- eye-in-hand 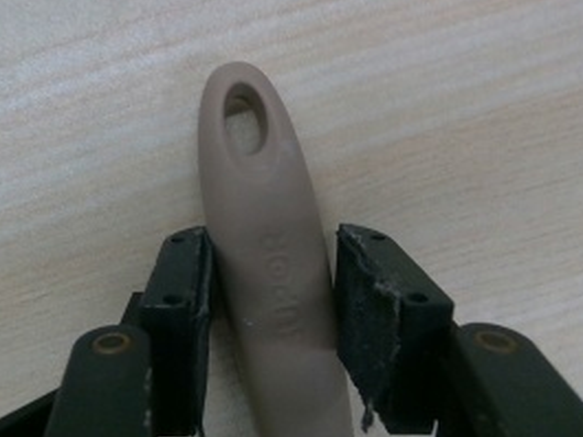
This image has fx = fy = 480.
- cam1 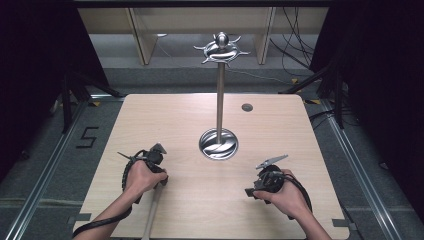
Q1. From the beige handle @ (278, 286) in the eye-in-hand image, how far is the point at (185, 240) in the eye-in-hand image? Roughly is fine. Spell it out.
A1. Two centimetres.

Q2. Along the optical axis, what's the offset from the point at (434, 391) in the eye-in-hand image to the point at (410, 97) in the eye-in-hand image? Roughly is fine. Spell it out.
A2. Five centimetres.

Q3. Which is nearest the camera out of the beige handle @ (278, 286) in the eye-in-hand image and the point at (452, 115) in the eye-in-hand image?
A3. The beige handle @ (278, 286) in the eye-in-hand image.

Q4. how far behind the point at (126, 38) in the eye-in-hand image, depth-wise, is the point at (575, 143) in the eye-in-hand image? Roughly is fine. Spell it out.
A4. Two centimetres.

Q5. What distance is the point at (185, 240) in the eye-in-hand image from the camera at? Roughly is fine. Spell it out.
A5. Nine centimetres.

